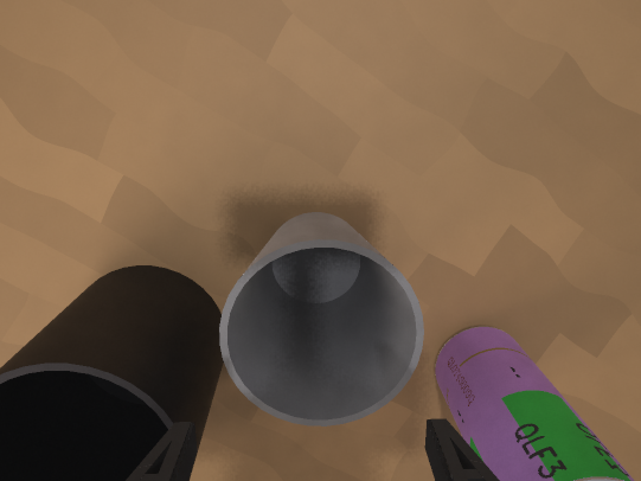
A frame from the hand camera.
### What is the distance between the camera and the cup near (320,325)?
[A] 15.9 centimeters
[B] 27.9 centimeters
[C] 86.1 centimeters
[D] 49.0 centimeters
[B]

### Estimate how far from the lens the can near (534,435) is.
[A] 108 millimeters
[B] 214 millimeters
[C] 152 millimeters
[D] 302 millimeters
[B]

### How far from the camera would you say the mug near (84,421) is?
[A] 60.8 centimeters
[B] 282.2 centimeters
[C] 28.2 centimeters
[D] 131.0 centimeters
[C]

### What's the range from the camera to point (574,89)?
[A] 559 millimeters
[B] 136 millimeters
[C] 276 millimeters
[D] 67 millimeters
[C]

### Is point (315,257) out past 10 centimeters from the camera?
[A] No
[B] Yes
[B]

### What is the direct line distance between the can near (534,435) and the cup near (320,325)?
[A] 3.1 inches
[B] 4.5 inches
[B]

